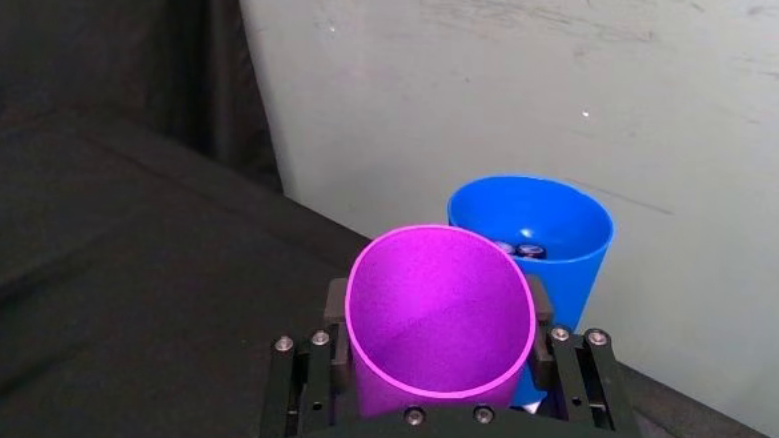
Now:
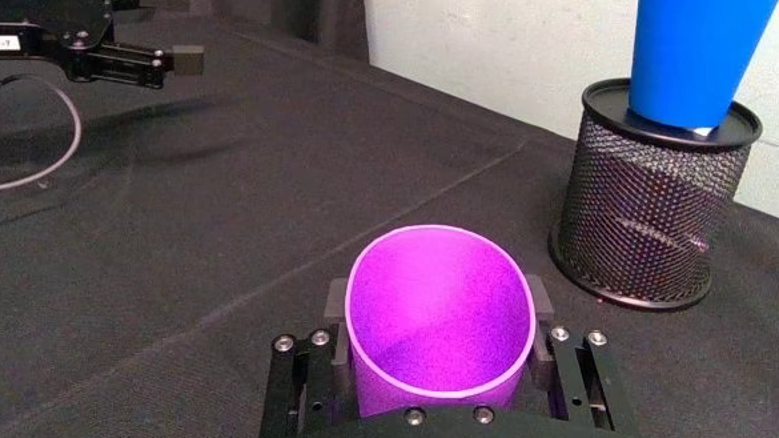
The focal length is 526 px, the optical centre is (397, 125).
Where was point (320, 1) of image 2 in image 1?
[201, 67]
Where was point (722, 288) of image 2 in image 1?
out of view
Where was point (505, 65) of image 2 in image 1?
[402, 125]
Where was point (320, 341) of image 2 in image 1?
on the gripper
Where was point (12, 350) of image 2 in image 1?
out of view
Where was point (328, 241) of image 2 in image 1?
out of view
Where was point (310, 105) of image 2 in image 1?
[160, 263]
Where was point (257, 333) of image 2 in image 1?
out of view
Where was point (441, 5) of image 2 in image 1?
[331, 62]
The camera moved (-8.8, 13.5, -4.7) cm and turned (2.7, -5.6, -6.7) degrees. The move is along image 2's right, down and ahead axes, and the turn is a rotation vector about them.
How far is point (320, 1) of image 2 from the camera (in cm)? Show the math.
In image 1: (201, 67)
Lens distortion: small
With the camera's turn undone = (201, 67) rotated by (-2.7, 5.6, 6.7) degrees = (265, 75)
Shift in y = 75 − 1 = 74 px
Pixels from centre = 75 − 125 = -50 px
Depth = (focal length × move down − pixels from centre × move ahead) / shift = (526 × 13.5 − (-50) × (-4.7)) / 74 = (7101 − 235) / 74 = 6866 / 74 = 92.8 cm
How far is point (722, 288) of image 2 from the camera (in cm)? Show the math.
In image 1: out of view, so can't triangulate
Estimated depth ≈ 28.6 cm
